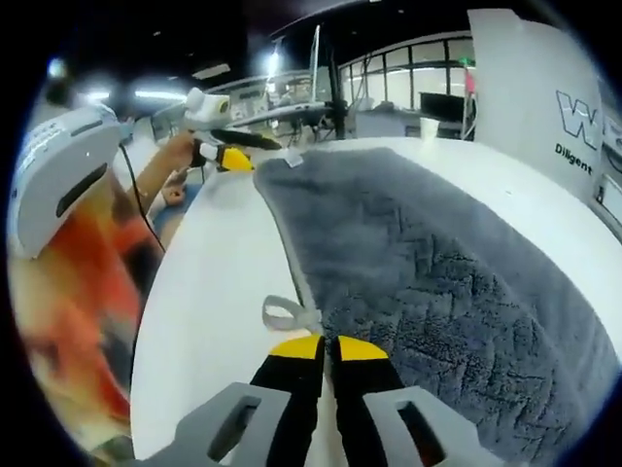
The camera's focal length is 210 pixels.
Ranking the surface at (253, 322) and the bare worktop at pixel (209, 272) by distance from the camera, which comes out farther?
The bare worktop at pixel (209, 272).
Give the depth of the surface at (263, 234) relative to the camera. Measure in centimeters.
22.1 centimeters.
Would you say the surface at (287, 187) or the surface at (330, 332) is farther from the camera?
The surface at (287, 187).
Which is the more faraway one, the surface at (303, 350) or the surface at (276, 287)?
The surface at (276, 287).
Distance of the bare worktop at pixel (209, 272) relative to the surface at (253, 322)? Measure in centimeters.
8.0 centimeters.
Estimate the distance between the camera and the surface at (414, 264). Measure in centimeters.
16.5 centimeters.
